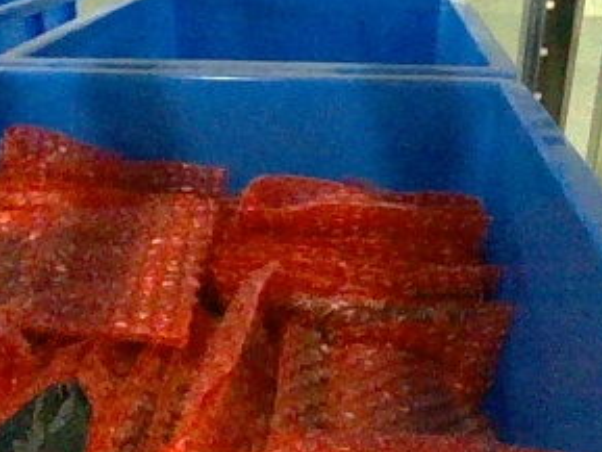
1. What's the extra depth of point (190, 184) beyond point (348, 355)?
10 centimeters.
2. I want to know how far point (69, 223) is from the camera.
45 centimeters.
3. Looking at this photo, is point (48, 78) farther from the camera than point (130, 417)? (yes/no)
Yes.
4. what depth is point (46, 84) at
52 centimeters.
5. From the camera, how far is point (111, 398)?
34 centimeters.
